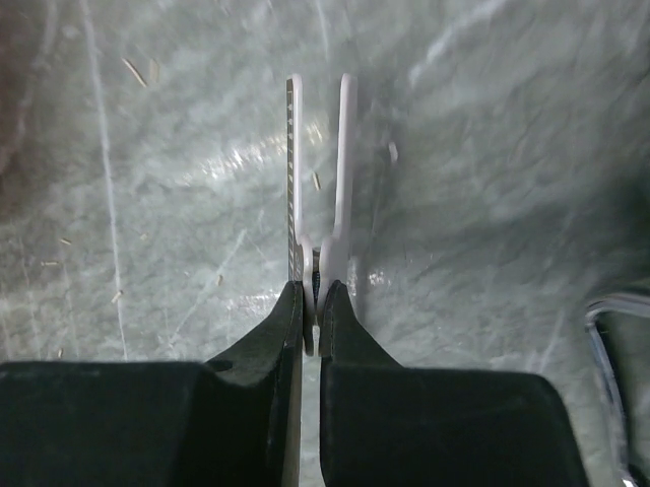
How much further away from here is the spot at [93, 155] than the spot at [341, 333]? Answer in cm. 12.4 cm
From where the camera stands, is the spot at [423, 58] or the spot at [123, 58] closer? the spot at [423, 58]
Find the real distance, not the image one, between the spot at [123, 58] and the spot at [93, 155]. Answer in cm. 5.6 cm
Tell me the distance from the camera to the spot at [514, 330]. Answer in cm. 17.9 cm
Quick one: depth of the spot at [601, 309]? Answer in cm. 16.2 cm
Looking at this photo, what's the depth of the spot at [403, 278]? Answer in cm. 18.7 cm
